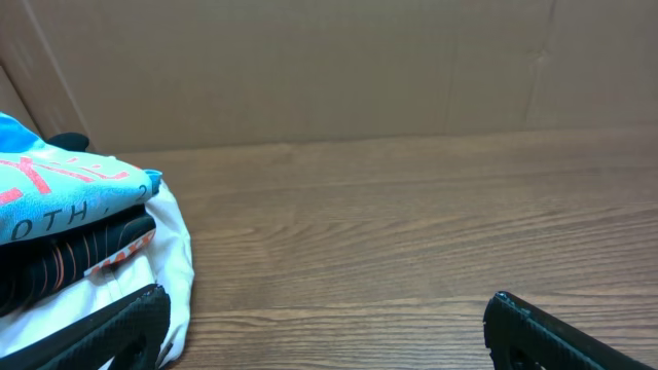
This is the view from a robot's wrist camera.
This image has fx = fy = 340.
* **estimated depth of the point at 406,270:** 33 centimetres.
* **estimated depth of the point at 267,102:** 59 centimetres.
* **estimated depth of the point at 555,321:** 7 centimetres.
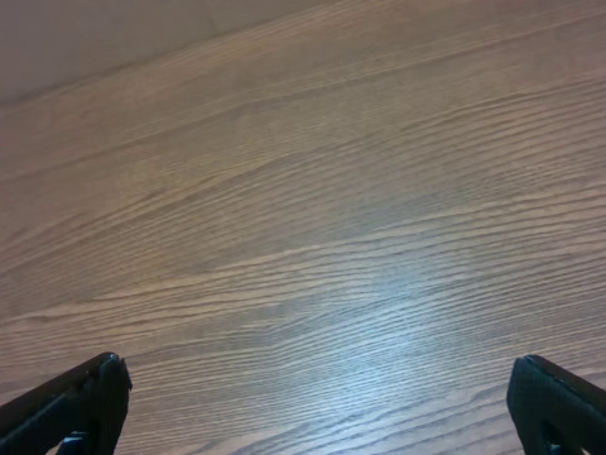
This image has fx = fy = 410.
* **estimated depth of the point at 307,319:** 39 centimetres.
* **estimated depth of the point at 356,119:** 48 centimetres.
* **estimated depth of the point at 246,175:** 48 centimetres.
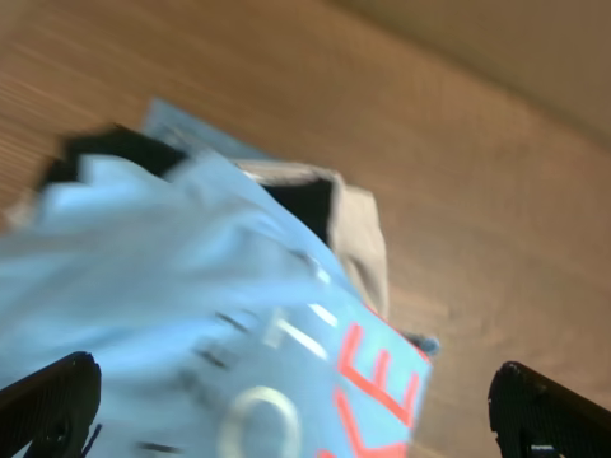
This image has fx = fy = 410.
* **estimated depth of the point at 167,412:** 19 centimetres.
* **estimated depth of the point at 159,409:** 19 centimetres.
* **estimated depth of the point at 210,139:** 37 centimetres.
